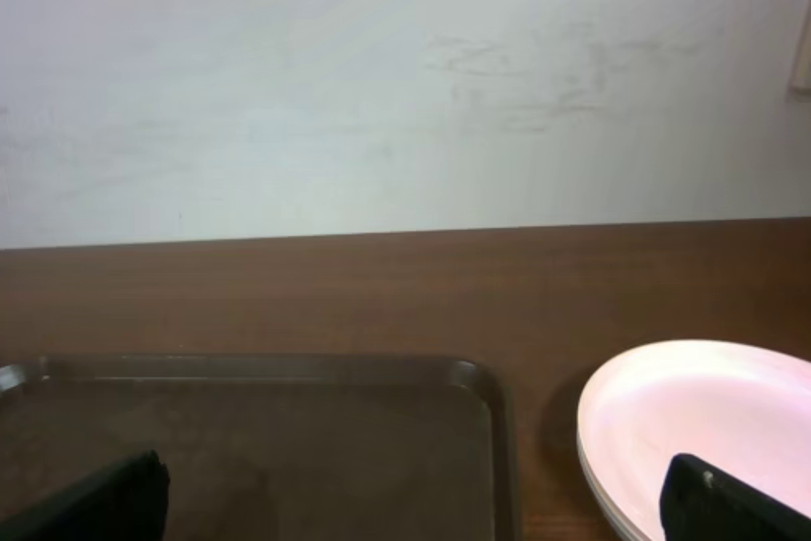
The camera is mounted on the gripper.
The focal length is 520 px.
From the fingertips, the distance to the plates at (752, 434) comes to 11.6 in.
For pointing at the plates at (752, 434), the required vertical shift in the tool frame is down.
